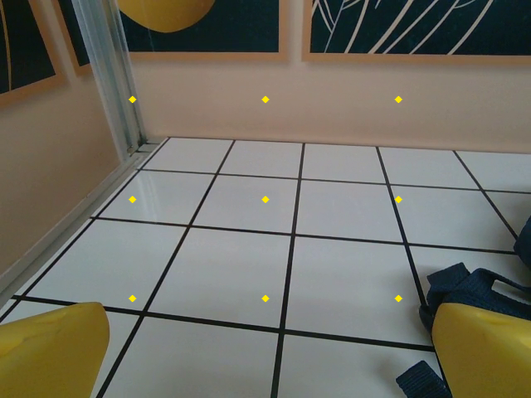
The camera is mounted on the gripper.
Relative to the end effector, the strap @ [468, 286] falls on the right.
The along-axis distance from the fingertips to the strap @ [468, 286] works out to 9.3 centimetres.
